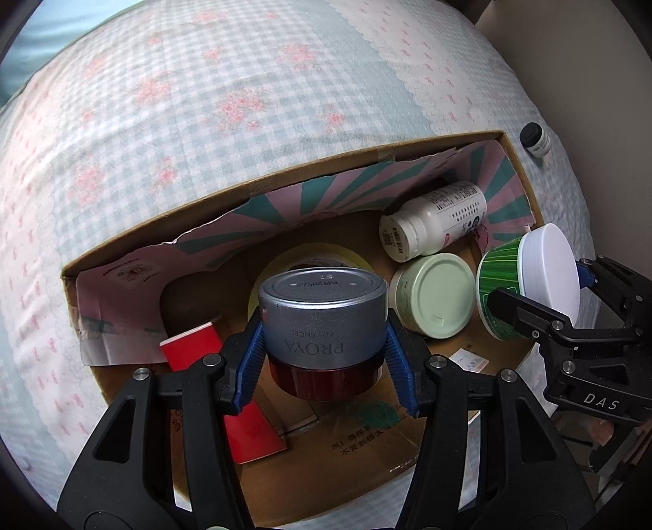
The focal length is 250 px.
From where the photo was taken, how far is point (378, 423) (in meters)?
0.139

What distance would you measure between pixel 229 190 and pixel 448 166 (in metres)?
0.182

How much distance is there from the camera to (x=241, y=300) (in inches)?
6.97

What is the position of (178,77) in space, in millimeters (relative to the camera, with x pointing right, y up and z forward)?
(-158, 185, 186)

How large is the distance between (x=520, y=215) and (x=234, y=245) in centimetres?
23.4

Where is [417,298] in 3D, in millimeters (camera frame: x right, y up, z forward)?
(69, -37, 177)

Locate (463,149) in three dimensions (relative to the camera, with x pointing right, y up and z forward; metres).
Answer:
(0.103, 0.075, 0.156)

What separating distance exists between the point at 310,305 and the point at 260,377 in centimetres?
13.3

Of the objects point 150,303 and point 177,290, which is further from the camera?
point 177,290

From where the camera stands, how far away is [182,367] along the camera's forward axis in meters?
0.126

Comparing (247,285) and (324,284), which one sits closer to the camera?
(324,284)

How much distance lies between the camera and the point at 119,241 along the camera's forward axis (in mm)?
79

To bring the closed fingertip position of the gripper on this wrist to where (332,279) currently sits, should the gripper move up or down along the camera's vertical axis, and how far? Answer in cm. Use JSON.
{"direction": "up", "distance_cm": 2.3}

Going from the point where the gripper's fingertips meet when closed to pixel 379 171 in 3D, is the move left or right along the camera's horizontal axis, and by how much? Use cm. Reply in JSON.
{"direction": "right", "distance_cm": 3.1}

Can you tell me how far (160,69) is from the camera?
0.182 metres

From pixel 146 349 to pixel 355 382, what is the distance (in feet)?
0.401

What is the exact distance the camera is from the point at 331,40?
24.1cm

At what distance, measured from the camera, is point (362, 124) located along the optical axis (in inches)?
9.00

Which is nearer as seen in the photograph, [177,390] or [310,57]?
[177,390]

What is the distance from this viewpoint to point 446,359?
0.246 ft

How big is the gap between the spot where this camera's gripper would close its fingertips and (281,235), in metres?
0.081

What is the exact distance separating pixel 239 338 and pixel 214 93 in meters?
0.229

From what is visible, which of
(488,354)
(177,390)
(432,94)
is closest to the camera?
(177,390)

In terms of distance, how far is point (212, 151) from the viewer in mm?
189

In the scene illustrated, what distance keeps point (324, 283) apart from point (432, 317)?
12.3 centimetres

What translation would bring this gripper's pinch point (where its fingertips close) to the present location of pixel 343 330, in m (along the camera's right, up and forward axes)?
(0.006, 0.008, -0.049)

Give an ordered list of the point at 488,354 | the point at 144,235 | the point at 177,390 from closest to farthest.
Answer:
the point at 177,390
the point at 144,235
the point at 488,354
